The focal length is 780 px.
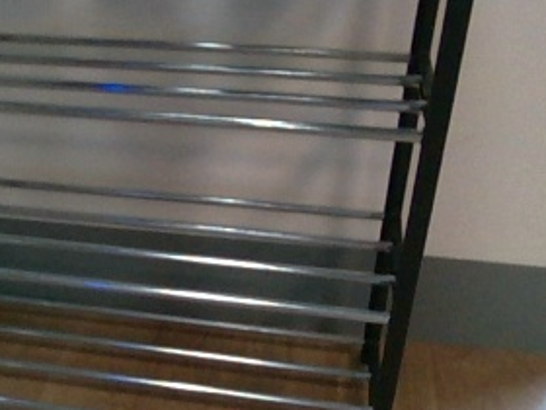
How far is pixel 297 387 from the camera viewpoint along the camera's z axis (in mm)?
895

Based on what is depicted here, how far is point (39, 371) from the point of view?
87.1 centimetres

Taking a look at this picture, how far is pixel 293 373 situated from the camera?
0.91 m

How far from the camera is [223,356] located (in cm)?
90.5

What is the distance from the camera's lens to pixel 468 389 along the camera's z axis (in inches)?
36.11

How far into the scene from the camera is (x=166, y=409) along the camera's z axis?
0.85 m

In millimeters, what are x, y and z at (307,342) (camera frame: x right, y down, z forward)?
(41, 170, 965)

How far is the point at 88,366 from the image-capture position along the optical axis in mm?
900

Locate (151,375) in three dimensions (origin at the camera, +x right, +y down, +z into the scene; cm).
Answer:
(-14.3, 20.1, 89.7)

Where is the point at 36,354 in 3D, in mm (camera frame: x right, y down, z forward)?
(-288, 181, 908)

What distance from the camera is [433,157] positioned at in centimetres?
60.1

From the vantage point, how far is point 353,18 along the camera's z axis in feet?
2.56
